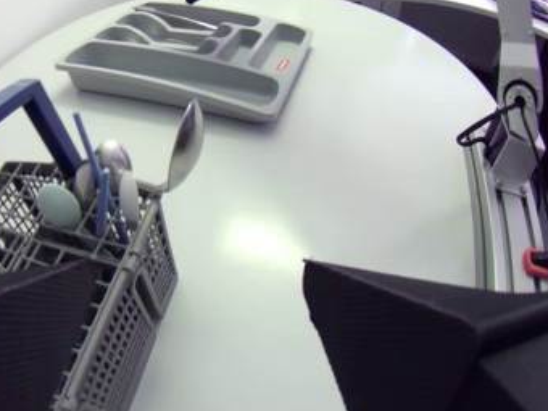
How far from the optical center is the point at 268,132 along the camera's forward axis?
1.523ft

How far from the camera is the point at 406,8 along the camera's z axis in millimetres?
1945

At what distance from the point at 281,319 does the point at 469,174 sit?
1.013 ft

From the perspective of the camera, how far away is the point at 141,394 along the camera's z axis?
25.4cm

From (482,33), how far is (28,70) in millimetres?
2428

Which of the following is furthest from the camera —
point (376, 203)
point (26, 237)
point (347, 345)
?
point (376, 203)

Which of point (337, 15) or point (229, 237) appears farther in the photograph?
point (337, 15)

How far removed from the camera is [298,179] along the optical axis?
41.5 centimetres

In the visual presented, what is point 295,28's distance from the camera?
0.609m

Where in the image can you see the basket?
(53, 260)

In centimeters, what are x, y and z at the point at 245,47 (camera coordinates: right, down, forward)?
(-4.1, -27.1, 58.8)

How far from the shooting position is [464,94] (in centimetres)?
57.0

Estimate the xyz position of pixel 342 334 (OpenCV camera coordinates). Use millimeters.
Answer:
(18, 32, 86)

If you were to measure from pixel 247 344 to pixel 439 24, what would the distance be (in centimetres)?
234.0

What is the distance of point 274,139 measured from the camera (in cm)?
45.5

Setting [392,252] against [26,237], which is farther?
[392,252]

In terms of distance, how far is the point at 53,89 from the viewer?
51.2 centimetres

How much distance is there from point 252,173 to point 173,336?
20.4 cm
